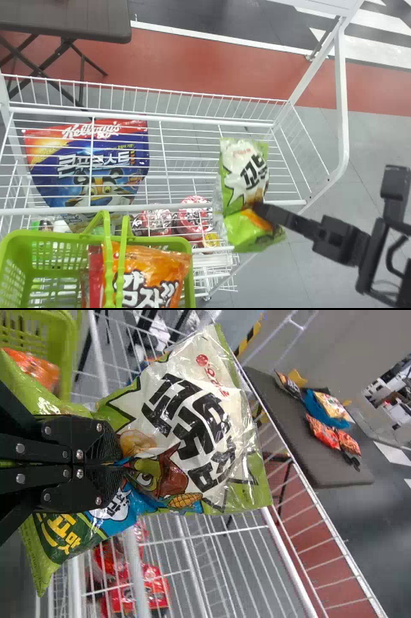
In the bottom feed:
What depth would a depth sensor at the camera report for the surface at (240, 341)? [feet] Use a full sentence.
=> The range from the camera to the surface at (240, 341) is 7ft.
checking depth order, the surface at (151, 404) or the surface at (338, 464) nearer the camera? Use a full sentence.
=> Of the surface at (151, 404) and the surface at (338, 464), the camera is closer to the surface at (151, 404).
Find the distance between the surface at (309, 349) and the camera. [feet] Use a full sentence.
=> The distance between the lens and the surface at (309, 349) is 5ft.
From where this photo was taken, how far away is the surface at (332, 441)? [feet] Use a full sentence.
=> The z-distance from the camera to the surface at (332, 441) is 4ft.
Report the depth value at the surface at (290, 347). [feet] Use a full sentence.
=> The estimated depth of the surface at (290, 347) from the camera is 6ft.
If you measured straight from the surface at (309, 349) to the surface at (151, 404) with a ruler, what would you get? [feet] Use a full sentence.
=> The segment joining the surface at (309, 349) and the surface at (151, 404) has a length of 6ft.
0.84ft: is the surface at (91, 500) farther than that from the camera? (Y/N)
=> N.
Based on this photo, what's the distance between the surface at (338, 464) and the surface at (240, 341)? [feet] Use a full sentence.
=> The actual distance between the surface at (338, 464) and the surface at (240, 341) is close to 5ft.
